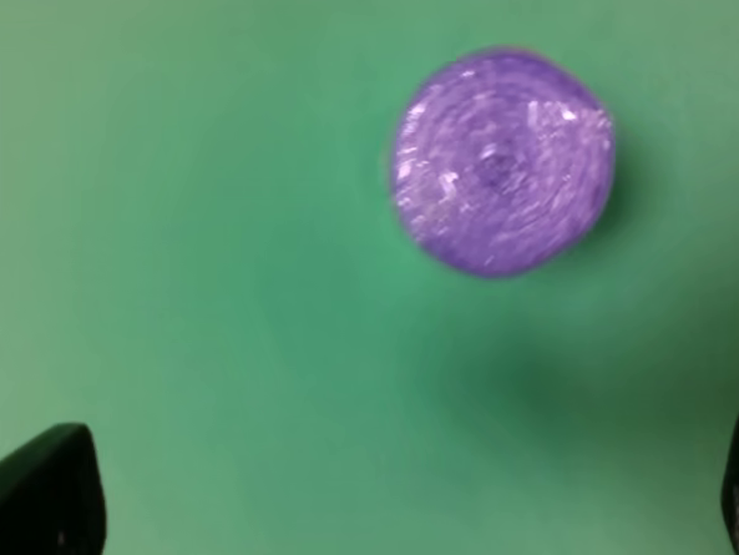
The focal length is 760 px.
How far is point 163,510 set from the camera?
344mm

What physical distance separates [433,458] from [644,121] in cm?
17.5

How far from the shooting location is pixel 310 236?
1.083ft

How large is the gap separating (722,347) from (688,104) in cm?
10.8

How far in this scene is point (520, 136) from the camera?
0.210 m

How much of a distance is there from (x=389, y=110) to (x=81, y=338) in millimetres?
166

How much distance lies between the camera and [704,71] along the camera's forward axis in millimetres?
326

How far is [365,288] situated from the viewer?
33.4cm

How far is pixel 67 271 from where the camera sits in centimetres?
33.0

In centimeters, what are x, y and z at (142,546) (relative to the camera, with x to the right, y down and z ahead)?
(-10.2, 12.1, 34.6)

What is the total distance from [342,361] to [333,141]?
0.096 meters

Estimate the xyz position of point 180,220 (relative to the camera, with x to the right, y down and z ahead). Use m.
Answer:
(-0.082, -0.025, 0.328)

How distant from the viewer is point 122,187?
32.6 centimetres

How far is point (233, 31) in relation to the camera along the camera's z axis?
320mm

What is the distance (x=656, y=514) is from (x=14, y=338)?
0.298 metres

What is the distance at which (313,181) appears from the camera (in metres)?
0.328

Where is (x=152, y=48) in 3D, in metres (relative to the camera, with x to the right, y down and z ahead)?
(-0.091, -0.096, 0.320)

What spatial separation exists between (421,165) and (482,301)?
133 mm
